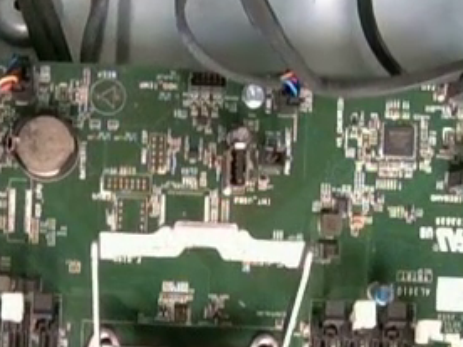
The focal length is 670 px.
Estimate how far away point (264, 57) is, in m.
0.245
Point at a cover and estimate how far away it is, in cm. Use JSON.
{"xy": [200, 245], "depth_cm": 23.0}
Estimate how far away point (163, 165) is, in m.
0.231
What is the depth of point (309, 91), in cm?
23.1
